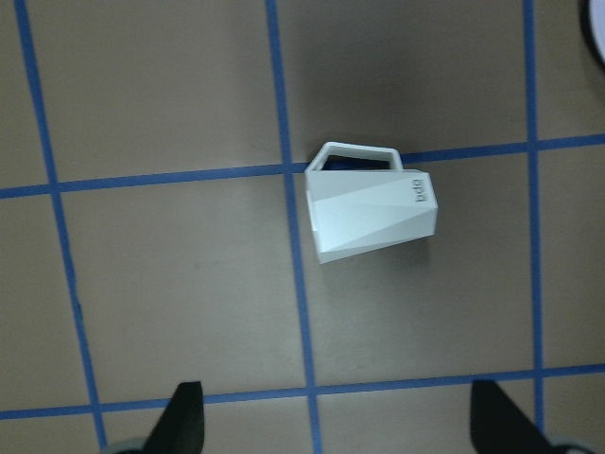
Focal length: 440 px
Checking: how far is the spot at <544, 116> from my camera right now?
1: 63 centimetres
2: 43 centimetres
2
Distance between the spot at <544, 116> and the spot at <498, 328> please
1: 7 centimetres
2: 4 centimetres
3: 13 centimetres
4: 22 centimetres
4
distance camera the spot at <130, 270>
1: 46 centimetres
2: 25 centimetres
1
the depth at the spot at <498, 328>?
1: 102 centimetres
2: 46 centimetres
2
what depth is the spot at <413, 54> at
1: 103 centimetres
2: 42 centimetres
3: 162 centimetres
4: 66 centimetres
2
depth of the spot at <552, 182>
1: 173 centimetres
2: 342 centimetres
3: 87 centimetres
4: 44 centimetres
4
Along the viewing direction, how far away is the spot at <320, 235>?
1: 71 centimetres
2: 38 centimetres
2
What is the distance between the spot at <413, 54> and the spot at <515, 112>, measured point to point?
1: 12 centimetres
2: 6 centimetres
1
